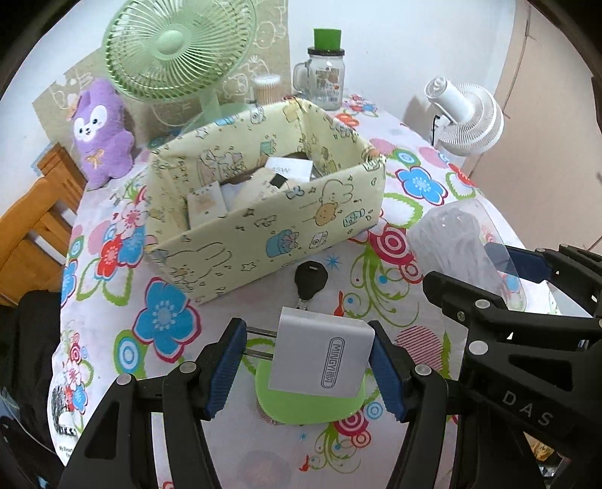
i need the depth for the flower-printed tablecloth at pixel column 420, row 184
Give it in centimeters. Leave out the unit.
29.4

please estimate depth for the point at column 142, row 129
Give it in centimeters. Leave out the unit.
35.9

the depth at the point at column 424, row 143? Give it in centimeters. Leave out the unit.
35.7

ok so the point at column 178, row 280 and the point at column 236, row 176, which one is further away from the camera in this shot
point at column 236, row 176

